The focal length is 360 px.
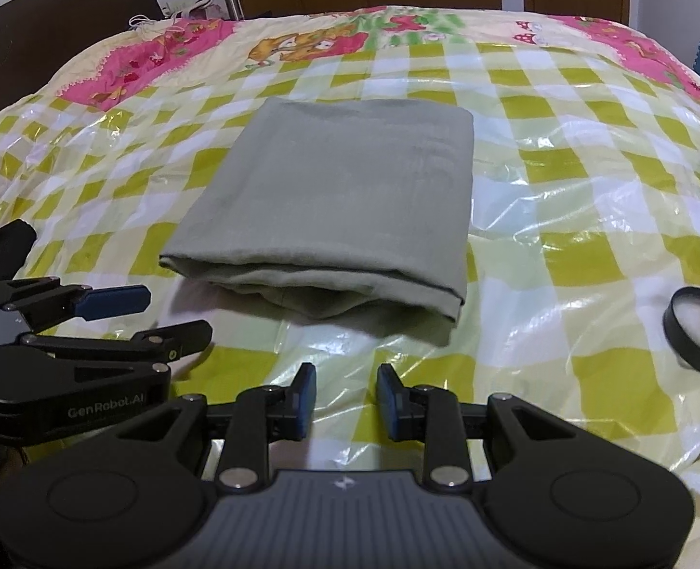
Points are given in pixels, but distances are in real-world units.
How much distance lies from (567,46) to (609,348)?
63.4 cm

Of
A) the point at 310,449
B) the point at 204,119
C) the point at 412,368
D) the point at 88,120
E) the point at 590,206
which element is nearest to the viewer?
the point at 310,449

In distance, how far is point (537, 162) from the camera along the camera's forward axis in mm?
277

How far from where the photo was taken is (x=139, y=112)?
535 mm

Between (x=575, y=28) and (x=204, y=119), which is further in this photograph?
(x=575, y=28)

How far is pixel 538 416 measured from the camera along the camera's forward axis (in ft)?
0.246

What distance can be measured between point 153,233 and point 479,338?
282mm

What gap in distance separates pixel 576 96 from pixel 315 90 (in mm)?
346

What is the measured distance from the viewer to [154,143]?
43.8cm

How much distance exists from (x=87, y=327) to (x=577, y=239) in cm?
38.8

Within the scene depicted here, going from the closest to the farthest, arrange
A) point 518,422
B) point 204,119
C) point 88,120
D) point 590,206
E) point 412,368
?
1. point 518,422
2. point 412,368
3. point 590,206
4. point 204,119
5. point 88,120

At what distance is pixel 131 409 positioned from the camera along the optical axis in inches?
4.51

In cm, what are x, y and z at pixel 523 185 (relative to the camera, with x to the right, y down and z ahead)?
(14.3, -8.2, 26.3)

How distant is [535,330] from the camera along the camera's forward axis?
18.0cm

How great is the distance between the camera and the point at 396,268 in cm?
17.9

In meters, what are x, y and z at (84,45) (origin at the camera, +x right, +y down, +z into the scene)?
(-0.926, -0.847, 0.784)

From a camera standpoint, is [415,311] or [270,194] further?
[270,194]

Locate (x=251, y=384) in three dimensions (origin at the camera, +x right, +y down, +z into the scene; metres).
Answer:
(-0.052, 0.053, 0.181)

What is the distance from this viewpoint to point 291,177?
25.6 centimetres

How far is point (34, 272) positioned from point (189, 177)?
0.240m

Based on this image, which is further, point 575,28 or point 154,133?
point 575,28

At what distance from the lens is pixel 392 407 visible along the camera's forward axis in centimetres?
10.2

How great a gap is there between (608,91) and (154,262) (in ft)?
1.838
